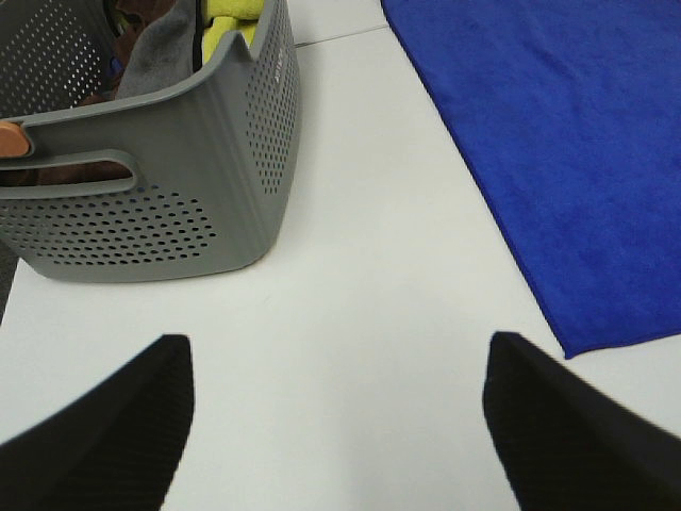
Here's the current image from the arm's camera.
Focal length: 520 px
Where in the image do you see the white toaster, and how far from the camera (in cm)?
I'd need a view that shows the white toaster, and this one doesn't.
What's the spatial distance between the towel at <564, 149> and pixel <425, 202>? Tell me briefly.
The towel at <564, 149> and pixel <425, 202> sit about 14.4 centimeters from each other.
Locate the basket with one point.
<171, 181>
